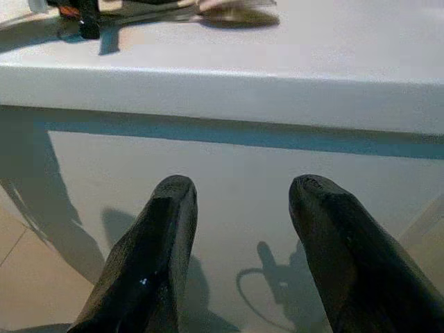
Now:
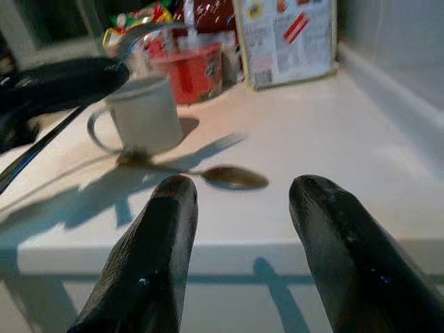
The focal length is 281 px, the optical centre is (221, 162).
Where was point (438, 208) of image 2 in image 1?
out of view
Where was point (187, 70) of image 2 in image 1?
out of view
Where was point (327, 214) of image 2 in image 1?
on the gripper
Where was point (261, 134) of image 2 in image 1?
out of view
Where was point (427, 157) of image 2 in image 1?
out of view
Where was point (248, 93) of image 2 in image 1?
out of view
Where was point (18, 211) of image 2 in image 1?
out of view
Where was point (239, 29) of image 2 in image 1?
out of view
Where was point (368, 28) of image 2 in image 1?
out of view
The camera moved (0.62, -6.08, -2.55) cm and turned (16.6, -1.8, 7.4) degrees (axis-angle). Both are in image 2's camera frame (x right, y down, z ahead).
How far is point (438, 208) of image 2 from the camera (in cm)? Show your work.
Match in image 1: out of view, so can't triangulate
Estimated depth ≈ 18.4 cm
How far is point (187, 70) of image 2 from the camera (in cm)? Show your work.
Match in image 1: out of view, so can't triangulate
Estimated depth ≈ 44.8 cm
